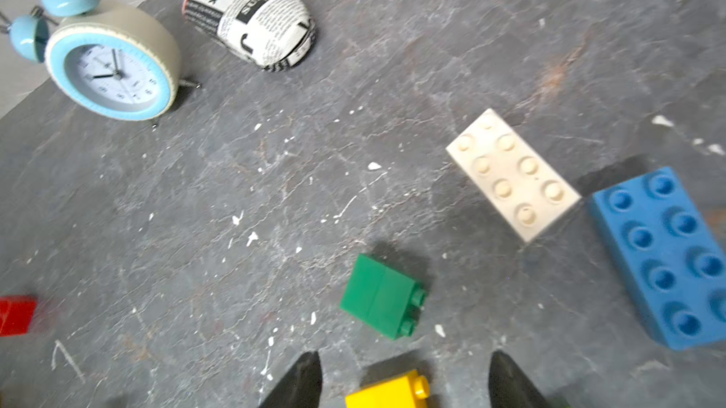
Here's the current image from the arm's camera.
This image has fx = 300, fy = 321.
> Would a sideways shift to the camera's left take the gripper toward or away from the long white brick seen at (x=511, y=173)?
away from
> Would pulling the dark green brick seen at (x=382, y=296) toward the long white brick seen at (x=511, y=173) mean dragging it to the right in the image?
yes
> If I stand where the camera is, which way do I move my hand to go from the dark green brick seen at (x=382, y=296) to the long blue brick seen at (x=674, y=259), left or right?
right
> If this photo were rotated 180 degrees, which would then sit nearer the top edge, the dark green brick seen at (x=382, y=296) or the long white brick seen at (x=511, y=173)?
the dark green brick
